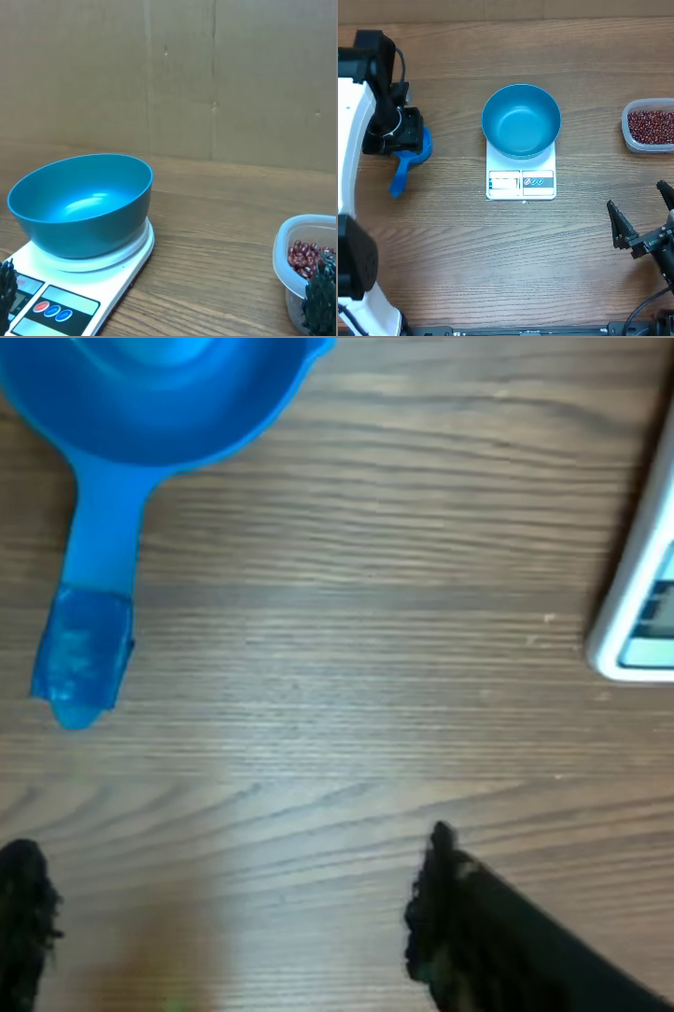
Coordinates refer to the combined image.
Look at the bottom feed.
Please estimate how far the handle @ (107, 538) lies ahead of the gripper tips along its pointing axis. I need it in centimetres. 11 cm
Sideways distance, fingertips to the handle @ (107, 538) (centimetres)? left 4 cm
